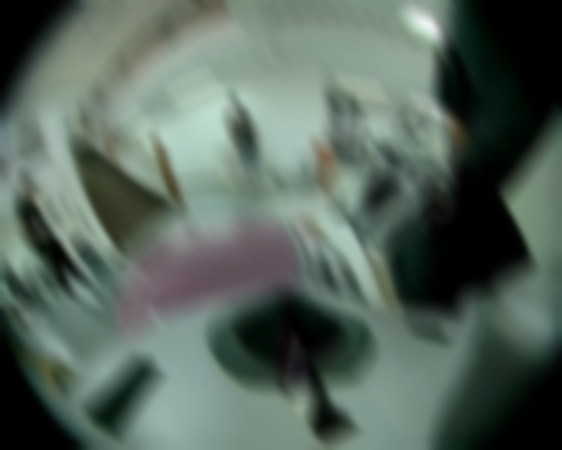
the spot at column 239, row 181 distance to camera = 2.74 m.
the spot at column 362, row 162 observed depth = 4.45 m.
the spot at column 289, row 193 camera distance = 2.76 m.
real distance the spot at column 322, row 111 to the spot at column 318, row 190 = 1.70 m.
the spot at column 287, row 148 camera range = 2.67 m.
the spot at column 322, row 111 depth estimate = 2.17 m.
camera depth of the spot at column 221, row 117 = 2.31 m.
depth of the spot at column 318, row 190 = 2.82 m.
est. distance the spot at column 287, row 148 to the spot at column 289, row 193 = 1.01 m.
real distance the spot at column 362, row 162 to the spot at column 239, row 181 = 4.60 m.
